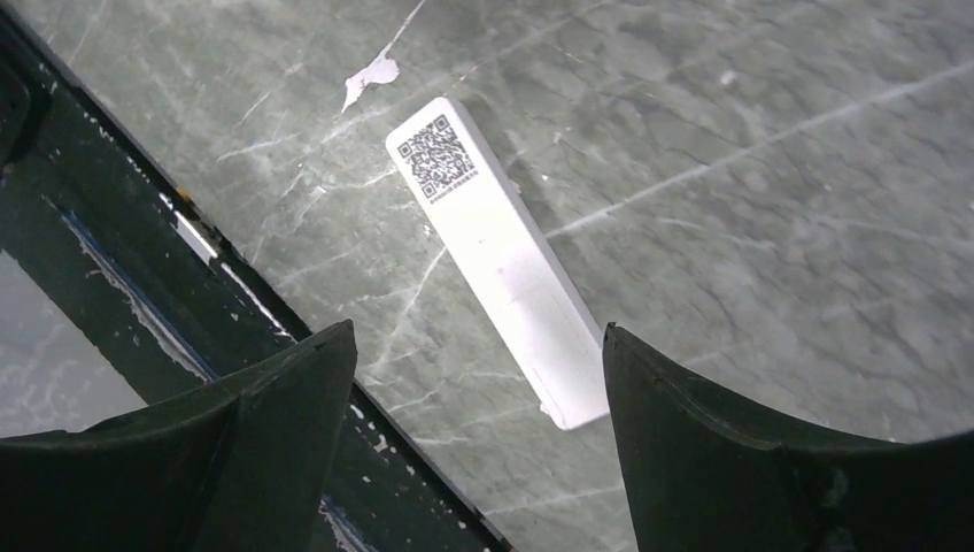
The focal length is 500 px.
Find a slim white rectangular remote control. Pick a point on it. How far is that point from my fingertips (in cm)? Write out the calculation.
Where the fingertips would meet: at (476, 336), depth: about 14.9 cm
Slim white rectangular remote control: at (448, 163), depth: about 20.5 cm
Forward = object depth - fingertip depth = 20.5 - 14.9 = 5.6 cm
Right of the fingertips: about -1.4 cm
Down from the fingertips: about -6.4 cm
Total distance = sqrt(forward^2 + right^2 + down^2) = sqrt(5.6^2 + (-1.4)^2 + (-6.4)^2) = 8.6 cm
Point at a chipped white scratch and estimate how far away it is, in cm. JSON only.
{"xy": [380, 71], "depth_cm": 22.7}
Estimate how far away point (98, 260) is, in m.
0.294
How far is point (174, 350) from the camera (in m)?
0.293
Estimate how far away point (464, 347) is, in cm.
24.5
